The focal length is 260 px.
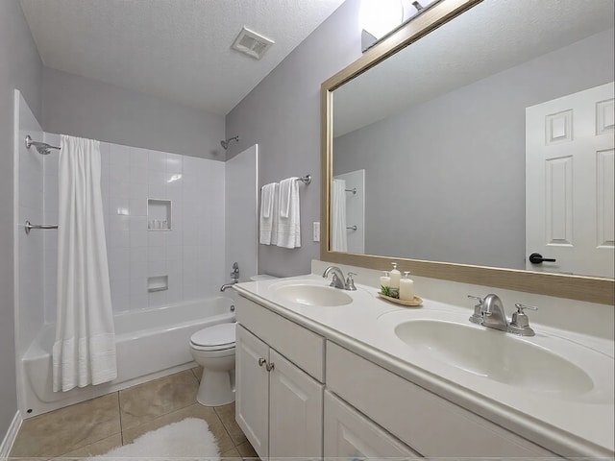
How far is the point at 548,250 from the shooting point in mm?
775

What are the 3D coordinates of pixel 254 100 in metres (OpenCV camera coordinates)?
(-0.48, -1.16, 2.33)

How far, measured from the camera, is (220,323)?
2.20 m

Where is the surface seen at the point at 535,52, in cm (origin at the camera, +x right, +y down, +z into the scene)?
(70, -55, 81)

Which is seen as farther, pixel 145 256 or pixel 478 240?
pixel 145 256

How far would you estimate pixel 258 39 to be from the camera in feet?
5.67

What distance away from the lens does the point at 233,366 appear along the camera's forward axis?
172 centimetres

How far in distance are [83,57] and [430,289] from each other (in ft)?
9.11

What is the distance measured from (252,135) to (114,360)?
2009 mm

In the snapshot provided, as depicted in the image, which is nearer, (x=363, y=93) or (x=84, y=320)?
(x=363, y=93)

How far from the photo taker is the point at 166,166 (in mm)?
2566

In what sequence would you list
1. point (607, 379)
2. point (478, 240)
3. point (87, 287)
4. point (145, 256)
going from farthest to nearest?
point (145, 256), point (87, 287), point (478, 240), point (607, 379)

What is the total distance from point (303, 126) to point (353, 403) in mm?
1561

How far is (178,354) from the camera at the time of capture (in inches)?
79.7

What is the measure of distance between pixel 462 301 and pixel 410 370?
0.51 m

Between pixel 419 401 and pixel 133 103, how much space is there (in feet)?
9.99

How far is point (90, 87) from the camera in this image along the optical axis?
2230 mm

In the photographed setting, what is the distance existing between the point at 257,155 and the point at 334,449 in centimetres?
205

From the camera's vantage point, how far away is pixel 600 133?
69 centimetres

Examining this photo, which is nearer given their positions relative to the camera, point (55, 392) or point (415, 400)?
point (415, 400)

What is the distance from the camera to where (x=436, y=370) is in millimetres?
527

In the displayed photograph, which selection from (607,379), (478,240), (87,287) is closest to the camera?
(607,379)

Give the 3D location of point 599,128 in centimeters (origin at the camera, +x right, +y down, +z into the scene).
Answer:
(77, -27, 69)
